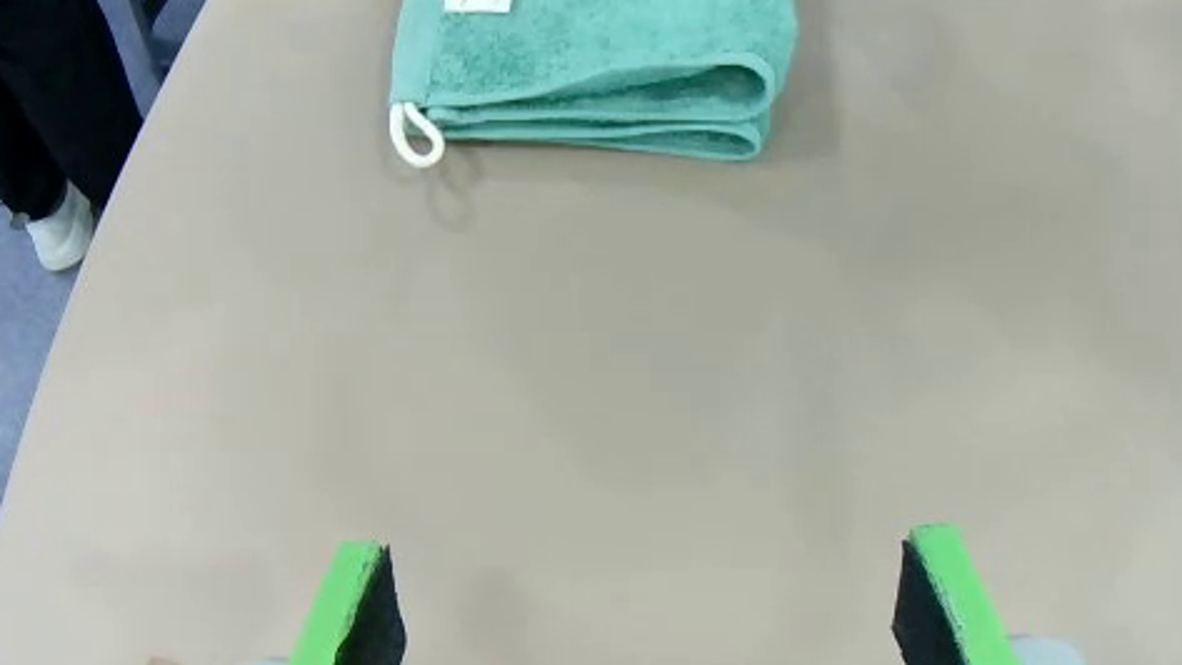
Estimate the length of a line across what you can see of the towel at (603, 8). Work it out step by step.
Actual size ≈ 18.3 cm
Edge pixels: (403, 8), (793, 8)
Size in the image = 793 − 403 = 390 px
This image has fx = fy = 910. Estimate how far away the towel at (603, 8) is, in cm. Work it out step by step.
Distance from the camera = focal length × actual size ÷ size in the image = 910 × 18.3 ÷ 390 = 42.7 cm
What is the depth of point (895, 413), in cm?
35.4
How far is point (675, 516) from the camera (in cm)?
33.4
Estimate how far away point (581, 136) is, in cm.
39.3
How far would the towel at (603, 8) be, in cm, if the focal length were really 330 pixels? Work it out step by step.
Distance from the camera = focal length × actual size ÷ size in the image = 330 × 18.3 ÷ 390 = 15.5 cm
